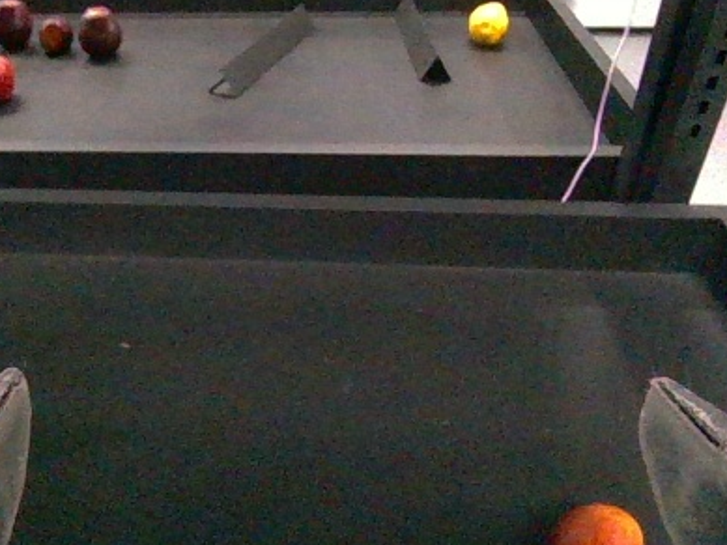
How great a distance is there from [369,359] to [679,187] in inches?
15.02

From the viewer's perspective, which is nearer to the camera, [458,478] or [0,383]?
[0,383]

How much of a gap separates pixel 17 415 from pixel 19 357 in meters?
0.639

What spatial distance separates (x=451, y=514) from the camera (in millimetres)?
565

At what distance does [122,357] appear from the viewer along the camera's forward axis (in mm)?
677

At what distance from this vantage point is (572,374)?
2.296ft

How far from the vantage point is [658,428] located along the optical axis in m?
0.105

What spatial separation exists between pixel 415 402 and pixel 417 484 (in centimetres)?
8.8

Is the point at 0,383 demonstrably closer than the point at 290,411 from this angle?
Yes

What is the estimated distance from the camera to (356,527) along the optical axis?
0.552 metres

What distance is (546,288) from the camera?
0.801 m

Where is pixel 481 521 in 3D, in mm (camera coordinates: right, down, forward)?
(84, 181, 562)

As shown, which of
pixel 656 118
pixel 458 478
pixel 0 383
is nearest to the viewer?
pixel 0 383

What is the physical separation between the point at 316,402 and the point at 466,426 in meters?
0.126

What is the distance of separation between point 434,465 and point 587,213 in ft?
1.087

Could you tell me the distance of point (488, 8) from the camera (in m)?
1.229

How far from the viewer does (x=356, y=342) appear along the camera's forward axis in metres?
0.713

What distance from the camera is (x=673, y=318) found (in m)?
0.772

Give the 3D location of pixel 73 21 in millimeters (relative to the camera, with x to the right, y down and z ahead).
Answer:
(-553, -482, 1348)

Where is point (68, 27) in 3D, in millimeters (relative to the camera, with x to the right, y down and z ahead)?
(-515, -430, 1231)

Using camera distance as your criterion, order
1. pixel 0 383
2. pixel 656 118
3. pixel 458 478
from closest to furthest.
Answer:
pixel 0 383 → pixel 458 478 → pixel 656 118

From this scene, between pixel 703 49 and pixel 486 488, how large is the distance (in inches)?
17.47
